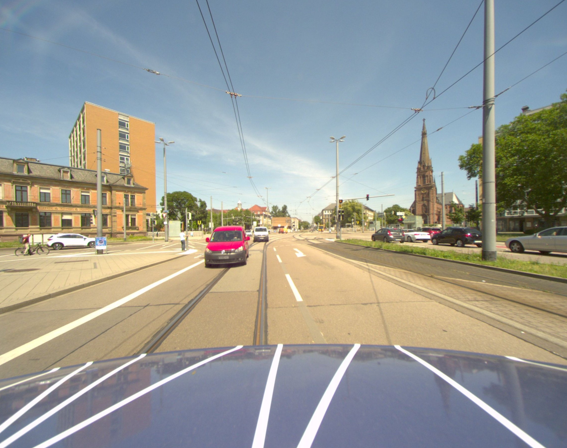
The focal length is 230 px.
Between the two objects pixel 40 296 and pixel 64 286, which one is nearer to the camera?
pixel 40 296

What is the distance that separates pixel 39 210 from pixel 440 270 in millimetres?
55411

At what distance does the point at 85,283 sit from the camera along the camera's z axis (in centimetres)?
723

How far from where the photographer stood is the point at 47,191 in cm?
3876

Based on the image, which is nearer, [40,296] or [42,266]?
[40,296]

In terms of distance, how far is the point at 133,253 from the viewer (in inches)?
716

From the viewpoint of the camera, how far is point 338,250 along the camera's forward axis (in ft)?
52.7

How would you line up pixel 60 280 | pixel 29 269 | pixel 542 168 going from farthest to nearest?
pixel 542 168 → pixel 29 269 → pixel 60 280

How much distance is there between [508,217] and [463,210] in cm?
2058

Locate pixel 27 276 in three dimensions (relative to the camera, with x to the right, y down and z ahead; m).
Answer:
(-9.37, 1.94, 8.14)

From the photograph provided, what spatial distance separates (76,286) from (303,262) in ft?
27.4

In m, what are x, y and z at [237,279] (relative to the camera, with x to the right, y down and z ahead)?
(-1.58, 1.89, 7.73)

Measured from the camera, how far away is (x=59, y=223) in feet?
130

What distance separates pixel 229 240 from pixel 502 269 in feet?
37.1

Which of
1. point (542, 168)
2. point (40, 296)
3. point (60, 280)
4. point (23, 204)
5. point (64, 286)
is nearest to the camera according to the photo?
point (40, 296)

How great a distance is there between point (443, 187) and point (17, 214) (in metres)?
68.4

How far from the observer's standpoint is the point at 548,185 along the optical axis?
3014 centimetres

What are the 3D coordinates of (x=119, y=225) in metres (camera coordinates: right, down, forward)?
(-33.12, 0.33, 45.44)

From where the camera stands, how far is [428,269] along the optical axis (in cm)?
869

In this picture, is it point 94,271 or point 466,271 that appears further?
point 94,271

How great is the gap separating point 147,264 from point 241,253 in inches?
212

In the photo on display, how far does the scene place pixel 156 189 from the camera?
253 feet

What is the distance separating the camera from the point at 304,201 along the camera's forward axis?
35.3m
